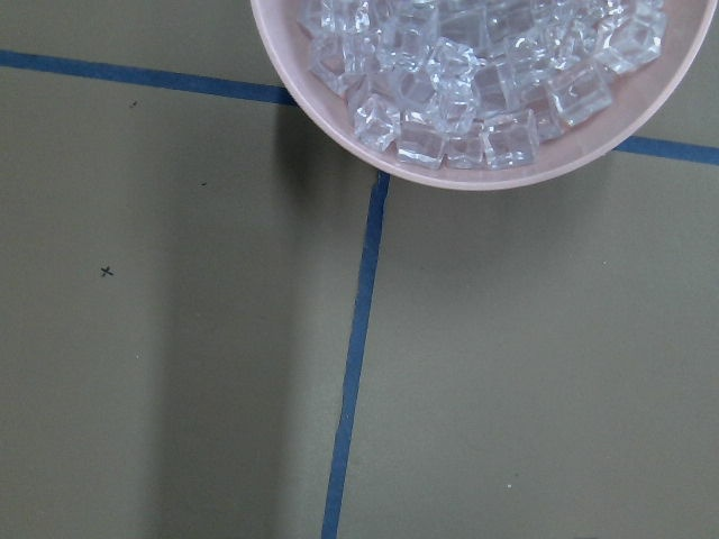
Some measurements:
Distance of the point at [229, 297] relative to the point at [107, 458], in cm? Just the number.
13.9

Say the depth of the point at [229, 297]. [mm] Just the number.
335

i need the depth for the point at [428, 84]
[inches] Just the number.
10.3

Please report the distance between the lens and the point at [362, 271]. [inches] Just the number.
13.0

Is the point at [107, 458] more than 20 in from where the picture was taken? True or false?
false

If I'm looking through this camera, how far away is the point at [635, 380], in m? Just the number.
0.332

